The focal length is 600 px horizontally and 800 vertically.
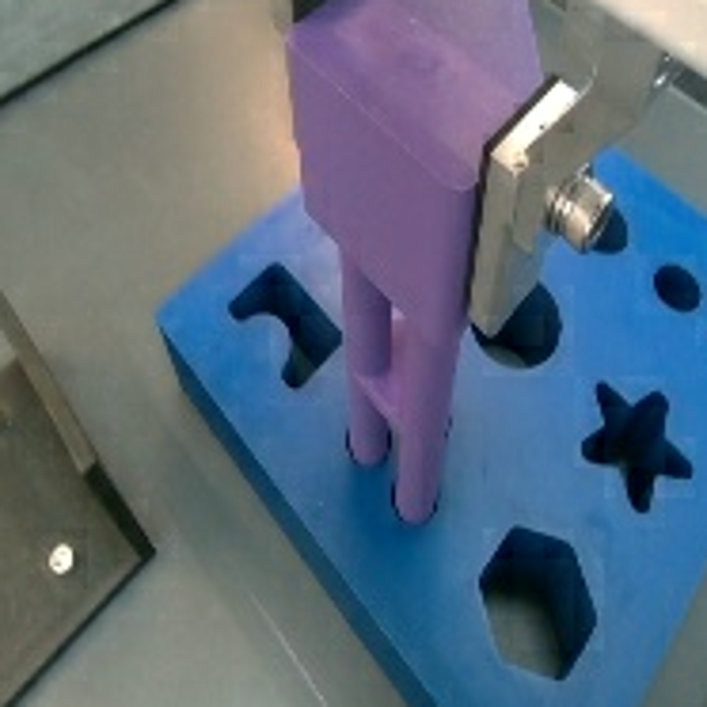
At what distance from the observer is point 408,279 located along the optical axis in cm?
13.9

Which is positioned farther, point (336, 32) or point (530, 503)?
point (530, 503)

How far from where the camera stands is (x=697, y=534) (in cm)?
22.9

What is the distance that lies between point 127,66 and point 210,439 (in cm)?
24.9

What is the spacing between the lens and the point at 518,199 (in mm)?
108

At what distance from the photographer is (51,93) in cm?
42.7

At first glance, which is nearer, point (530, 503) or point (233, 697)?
point (530, 503)

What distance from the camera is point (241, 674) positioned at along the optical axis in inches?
10.33

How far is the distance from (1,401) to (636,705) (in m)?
0.31

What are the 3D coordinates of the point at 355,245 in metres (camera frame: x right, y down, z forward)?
(0.001, -0.021, 0.149)

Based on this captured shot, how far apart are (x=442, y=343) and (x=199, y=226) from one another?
0.26 meters

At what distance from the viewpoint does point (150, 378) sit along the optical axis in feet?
1.07

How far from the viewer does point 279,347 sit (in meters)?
0.27

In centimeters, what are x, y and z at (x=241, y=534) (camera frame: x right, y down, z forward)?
(-5.3, 6.4, 28.8)

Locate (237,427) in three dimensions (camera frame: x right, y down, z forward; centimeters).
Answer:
(-4.9, 2.3, 25.5)

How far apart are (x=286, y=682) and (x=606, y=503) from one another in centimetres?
14.5

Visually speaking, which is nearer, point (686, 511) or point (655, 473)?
point (686, 511)

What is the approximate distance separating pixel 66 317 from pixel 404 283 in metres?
0.27

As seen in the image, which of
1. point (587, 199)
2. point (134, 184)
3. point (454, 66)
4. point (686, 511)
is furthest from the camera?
point (134, 184)

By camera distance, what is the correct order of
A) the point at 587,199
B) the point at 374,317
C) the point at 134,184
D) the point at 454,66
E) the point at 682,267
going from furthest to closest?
the point at 134,184 → the point at 682,267 → the point at 374,317 → the point at 454,66 → the point at 587,199

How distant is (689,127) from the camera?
39.3 cm

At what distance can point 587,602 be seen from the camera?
22.4 cm

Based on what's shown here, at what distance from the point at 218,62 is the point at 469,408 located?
296 mm
